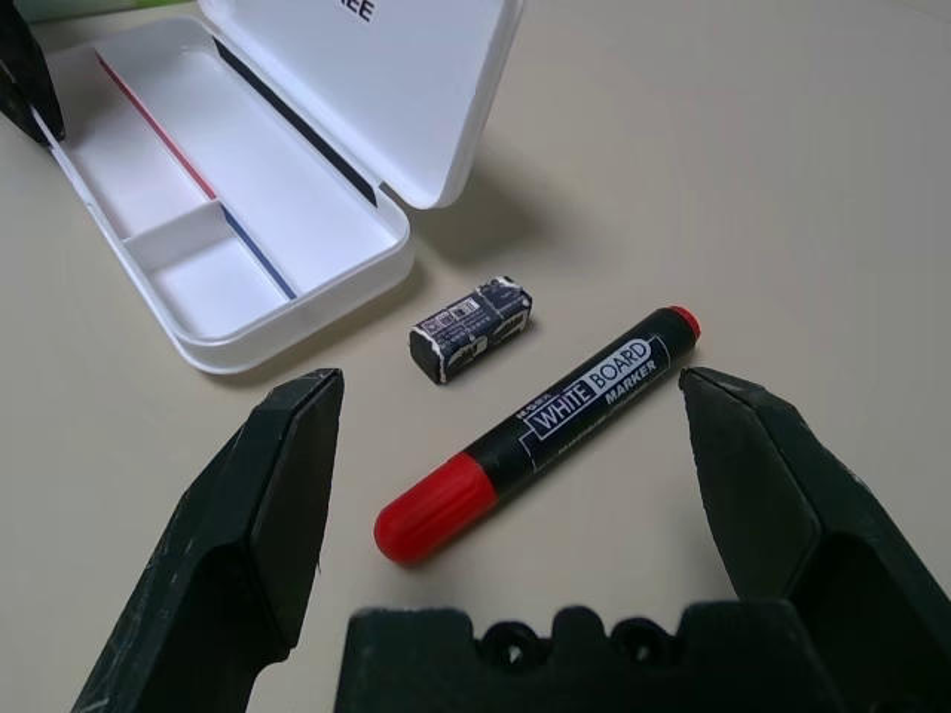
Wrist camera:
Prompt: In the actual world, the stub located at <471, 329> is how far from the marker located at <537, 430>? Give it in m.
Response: around 0.042m

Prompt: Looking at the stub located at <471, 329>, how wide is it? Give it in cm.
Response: around 1.9cm

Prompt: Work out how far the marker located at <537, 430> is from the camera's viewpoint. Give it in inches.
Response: around 6.6in

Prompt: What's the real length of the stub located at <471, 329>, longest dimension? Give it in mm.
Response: around 45mm

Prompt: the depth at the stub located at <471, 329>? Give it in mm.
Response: around 192mm

